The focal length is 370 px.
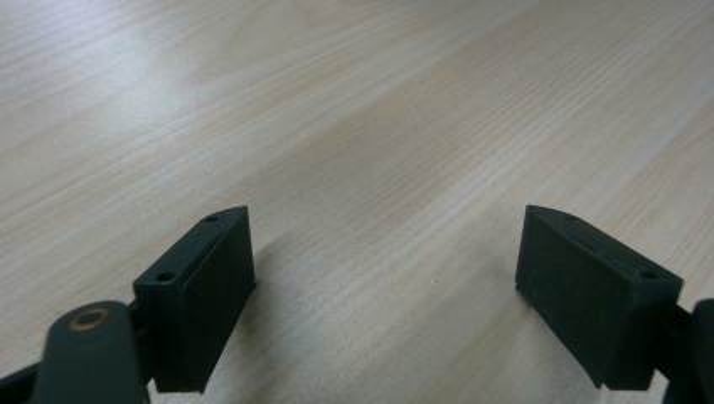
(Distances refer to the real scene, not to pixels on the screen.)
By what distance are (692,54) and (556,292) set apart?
0.152 metres

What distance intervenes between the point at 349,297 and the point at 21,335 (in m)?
0.089

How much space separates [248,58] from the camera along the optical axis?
0.152 metres

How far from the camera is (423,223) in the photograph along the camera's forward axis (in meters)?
0.115

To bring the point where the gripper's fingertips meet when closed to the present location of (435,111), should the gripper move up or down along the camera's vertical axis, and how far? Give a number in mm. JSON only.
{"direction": "up", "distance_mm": 42}

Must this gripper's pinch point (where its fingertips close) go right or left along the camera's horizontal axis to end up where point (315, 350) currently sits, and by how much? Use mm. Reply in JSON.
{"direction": "left", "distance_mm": 20}

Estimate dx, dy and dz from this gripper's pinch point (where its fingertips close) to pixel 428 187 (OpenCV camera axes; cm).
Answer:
(1.4, -1.2, 0.8)

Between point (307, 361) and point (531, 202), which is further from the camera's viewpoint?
point (531, 202)

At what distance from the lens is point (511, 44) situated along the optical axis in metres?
0.158

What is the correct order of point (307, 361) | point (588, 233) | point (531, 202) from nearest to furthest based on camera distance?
point (588, 233), point (307, 361), point (531, 202)

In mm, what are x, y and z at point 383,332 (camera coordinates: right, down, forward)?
(7, 35, 99)

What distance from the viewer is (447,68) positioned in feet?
0.493

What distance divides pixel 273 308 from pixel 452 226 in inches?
2.32

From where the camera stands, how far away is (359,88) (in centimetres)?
14.4

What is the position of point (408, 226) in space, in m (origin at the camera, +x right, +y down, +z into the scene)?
(0.016, 0.008, 0.115)

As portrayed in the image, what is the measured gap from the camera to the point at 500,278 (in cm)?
10.7

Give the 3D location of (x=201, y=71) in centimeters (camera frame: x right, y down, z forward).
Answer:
(-6.3, -5.3, 14.8)

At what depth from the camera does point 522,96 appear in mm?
143

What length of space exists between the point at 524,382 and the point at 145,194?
12.5 cm

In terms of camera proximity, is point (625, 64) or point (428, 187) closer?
point (428, 187)

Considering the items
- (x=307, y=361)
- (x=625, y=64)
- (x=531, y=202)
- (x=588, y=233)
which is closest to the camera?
(x=588, y=233)

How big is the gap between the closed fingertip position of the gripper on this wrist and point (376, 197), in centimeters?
1.1

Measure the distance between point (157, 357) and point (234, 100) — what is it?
103 mm

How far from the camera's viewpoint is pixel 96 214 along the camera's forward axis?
0.116 m

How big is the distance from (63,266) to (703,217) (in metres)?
0.199

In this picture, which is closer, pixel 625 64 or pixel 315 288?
pixel 315 288

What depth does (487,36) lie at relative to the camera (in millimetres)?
160
